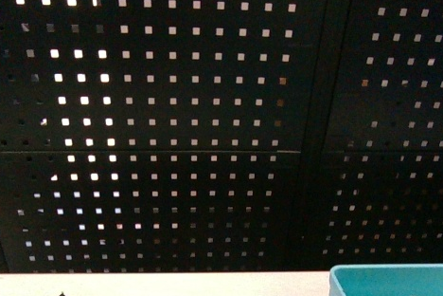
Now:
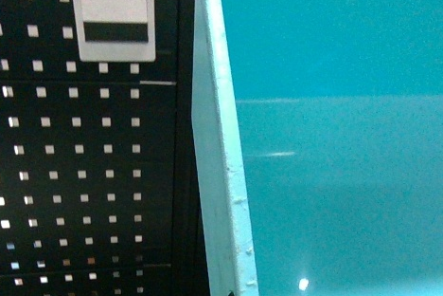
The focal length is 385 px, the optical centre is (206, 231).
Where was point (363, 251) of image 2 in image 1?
out of view
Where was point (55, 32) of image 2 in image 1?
out of view
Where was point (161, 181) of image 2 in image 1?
[304, 67]
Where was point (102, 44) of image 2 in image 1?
out of view
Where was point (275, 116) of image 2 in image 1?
out of view
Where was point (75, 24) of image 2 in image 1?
out of view
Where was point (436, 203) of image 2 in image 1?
out of view
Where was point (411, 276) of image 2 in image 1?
out of view
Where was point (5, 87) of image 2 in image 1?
out of view
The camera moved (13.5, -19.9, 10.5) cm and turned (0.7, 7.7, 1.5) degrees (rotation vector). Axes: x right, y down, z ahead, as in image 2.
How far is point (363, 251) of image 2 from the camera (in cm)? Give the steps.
Same point in image 1: out of view, so can't triangulate
Depth by eye ≈ 18.4 cm
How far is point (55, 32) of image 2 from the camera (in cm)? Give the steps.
Same point in image 1: out of view, so can't triangulate
Depth by eye ≈ 37.8 cm
